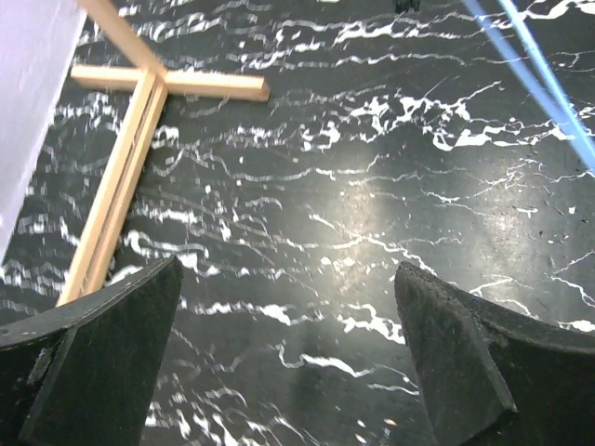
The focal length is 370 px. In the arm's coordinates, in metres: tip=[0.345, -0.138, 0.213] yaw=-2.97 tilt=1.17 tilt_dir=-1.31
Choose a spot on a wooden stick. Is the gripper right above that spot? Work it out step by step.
Wooden stick: at (79, 267)
Going straight down, the gripper lands at: (335, 307)
Error right in the picture ≈ -0.251 m
Error up in the picture ≈ 0.038 m
Picture right, in the arm's axes = (cos(yaw), sin(yaw)) = (cos(-2.97), sin(-2.97)) = (-0.985, -0.171)
Picture up, in the arm's axes = (-sin(yaw), cos(yaw)) = (0.171, -0.985)
Move = error right * picture right + error up * picture up = -0.251 * (-0.985, -0.171) + 0.038 * (0.171, -0.985) = (0.254, 0.005) m
Goal = tip + move = (0.345, -0.138) + (0.254, 0.005) = (0.599, -0.133) m
Distance to move = sqrt(0.254^2 + 0.005^2) = 0.254 m
Lined up (within 0.02 m)? 0.254 >= 0.02, so no
